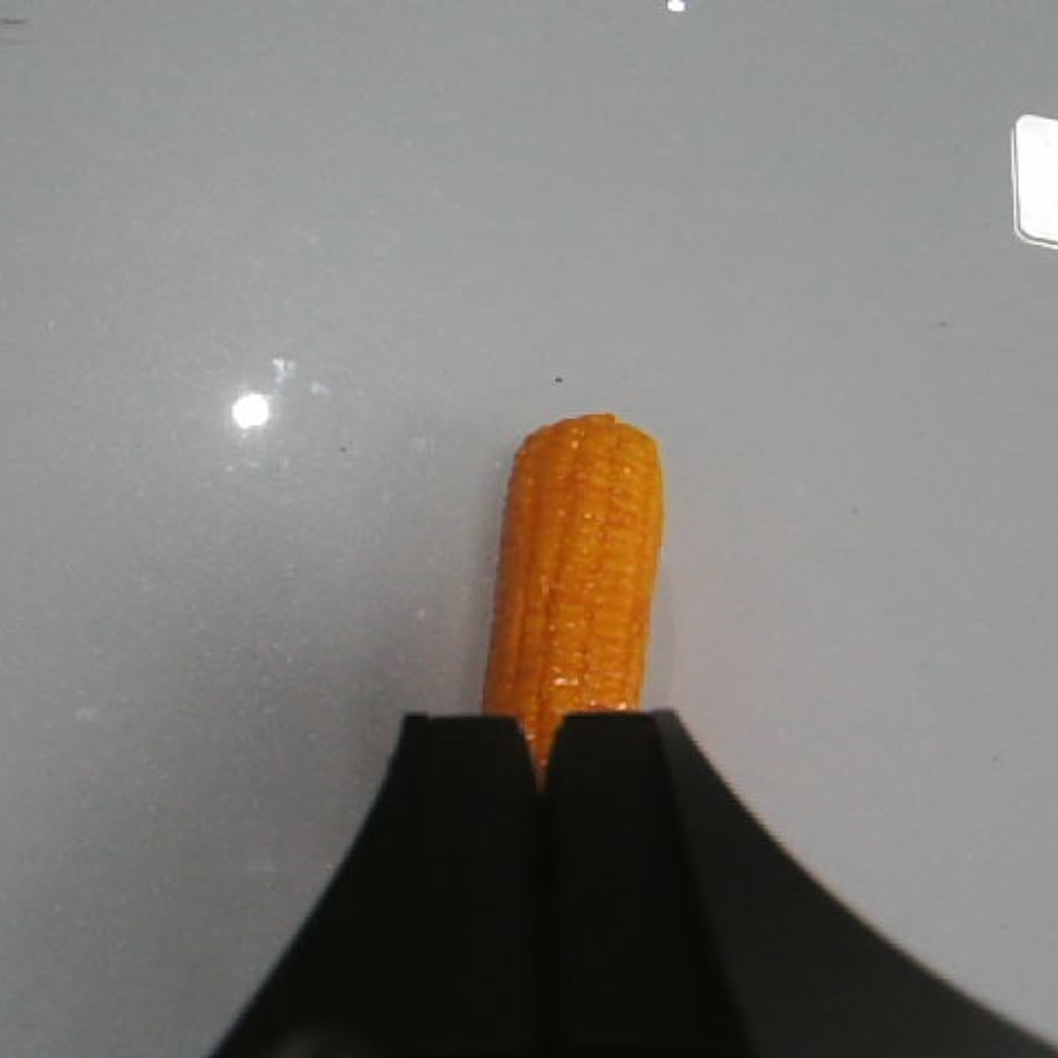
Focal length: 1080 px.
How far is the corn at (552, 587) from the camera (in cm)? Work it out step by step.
Actual size ≈ 3.9 cm
Edge pixels: (498, 581), (652, 599)
Apparent size = √((652 - 498)² + (599 - 581)²) = 155 px
Distance from the camera = focal length × actual size / apparent size = 1080 × 3.9 / 155 = 27.2 cm
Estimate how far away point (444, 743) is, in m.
0.104
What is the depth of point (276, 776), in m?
0.281
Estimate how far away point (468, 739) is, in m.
0.104
